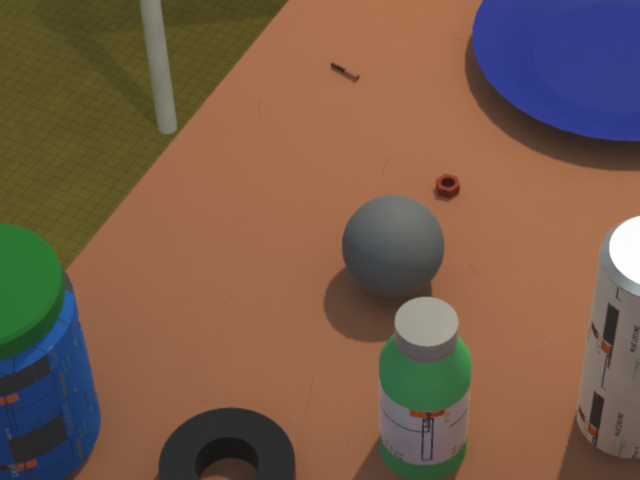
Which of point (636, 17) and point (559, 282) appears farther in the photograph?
point (636, 17)

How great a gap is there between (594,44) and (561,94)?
0.053m

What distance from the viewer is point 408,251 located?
2.812 ft

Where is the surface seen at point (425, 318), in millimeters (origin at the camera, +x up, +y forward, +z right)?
(-37, 755, 50)

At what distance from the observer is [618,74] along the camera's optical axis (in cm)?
100.8

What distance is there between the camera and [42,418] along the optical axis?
774mm

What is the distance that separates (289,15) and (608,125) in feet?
0.760

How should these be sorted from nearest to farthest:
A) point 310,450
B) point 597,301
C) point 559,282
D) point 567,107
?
point 597,301 → point 310,450 → point 559,282 → point 567,107

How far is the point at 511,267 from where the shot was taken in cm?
90.9

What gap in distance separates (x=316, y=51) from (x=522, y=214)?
191mm

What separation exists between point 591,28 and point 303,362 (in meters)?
0.324

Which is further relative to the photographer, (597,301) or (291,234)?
(291,234)

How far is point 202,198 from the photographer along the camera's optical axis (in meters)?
0.953

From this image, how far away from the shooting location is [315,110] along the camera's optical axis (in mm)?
1001

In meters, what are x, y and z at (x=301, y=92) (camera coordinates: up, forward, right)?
(0.093, 1.012, -0.012)

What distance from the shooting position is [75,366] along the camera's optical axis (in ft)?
2.555

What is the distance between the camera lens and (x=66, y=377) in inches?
30.41

